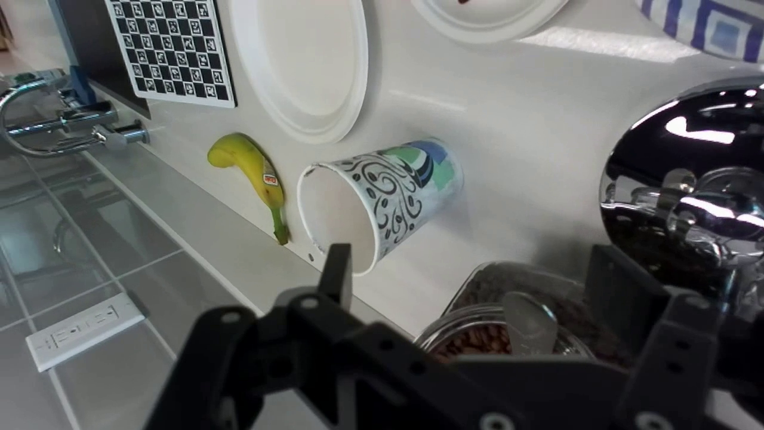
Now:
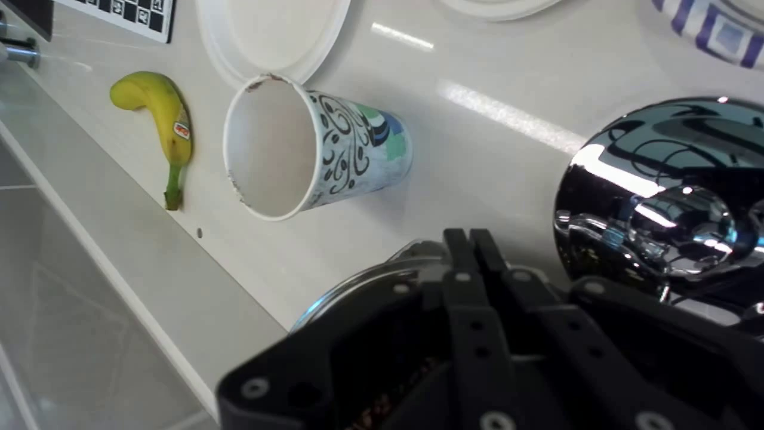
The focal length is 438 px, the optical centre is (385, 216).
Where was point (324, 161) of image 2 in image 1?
[381, 226]
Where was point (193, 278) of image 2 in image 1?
hidden
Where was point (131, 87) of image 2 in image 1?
[221, 153]
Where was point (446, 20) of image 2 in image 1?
[458, 45]
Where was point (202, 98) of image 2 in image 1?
[277, 148]
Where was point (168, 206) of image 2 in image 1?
[280, 242]
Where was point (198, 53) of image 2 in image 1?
[262, 110]
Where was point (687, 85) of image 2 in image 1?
[704, 70]
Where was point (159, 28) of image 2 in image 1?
[225, 97]
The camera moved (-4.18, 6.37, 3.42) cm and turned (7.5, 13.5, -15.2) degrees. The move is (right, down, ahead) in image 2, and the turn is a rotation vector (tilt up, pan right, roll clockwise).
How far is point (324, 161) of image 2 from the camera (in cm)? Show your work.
Same point in image 1: (381, 226)
Lens distortion: small
Corrected for the turn = (381, 226) rotated by (-7.5, -13.5, 15.2) degrees = (266, 269)
Parallax in y = 269 - 161 = 108 px
Pixels from centre = 269 - 216 = 53 px
Depth = (focal length * move down - pixels from centre * move ahead) / parallax = (438 * 6.37 - 53 * 3.42) / 108 = (2790.06 - 181.26) / 108 = 2608.8 / 108 = 24.2 cm
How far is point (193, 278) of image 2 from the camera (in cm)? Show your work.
Same point in image 1: hidden, so can't triangulate
Depth: about 46.2 cm
